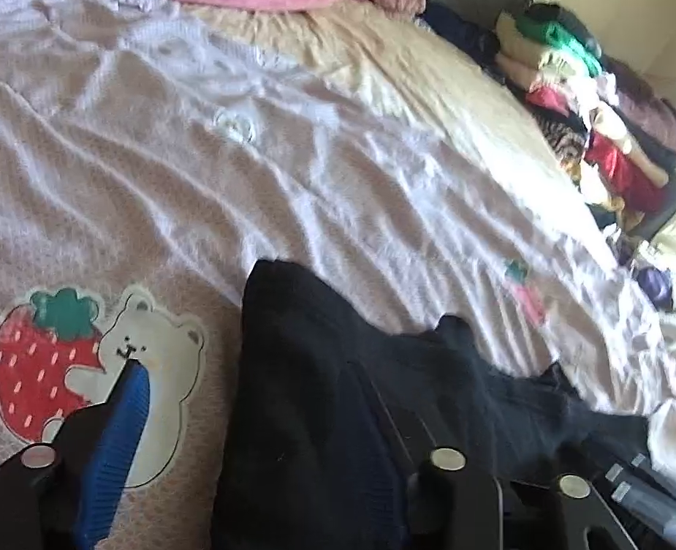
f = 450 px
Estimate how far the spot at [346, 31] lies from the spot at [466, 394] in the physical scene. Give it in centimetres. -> About 80.2 cm.
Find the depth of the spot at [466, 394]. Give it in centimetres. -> About 26.6 cm.
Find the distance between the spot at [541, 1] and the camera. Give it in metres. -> About 1.691 m.
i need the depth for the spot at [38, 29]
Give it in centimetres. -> About 30.2 cm.
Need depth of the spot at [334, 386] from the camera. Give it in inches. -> About 7.6 in.
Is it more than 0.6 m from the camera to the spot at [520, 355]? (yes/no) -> No.
